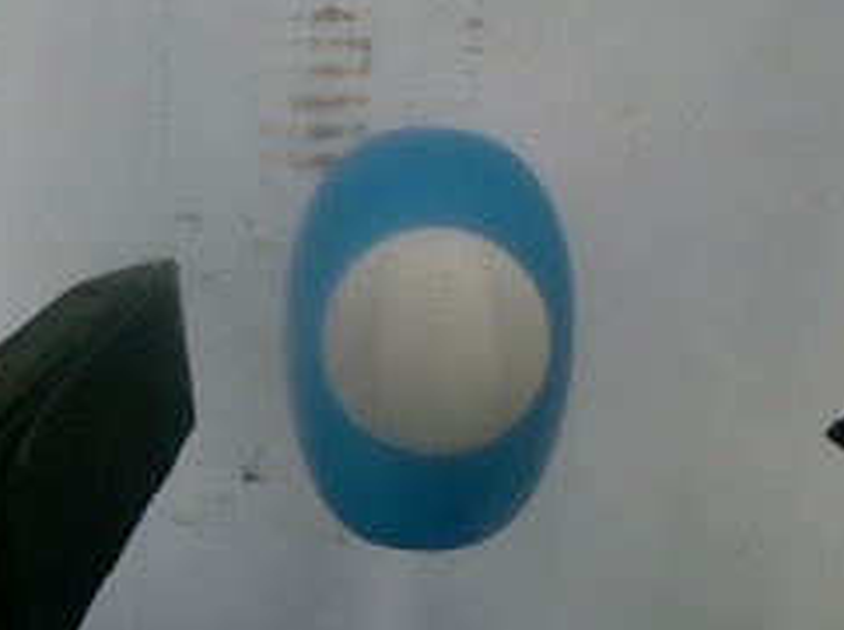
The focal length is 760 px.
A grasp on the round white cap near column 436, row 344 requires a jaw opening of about 32 millimeters.
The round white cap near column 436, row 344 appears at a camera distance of 101 millimeters.
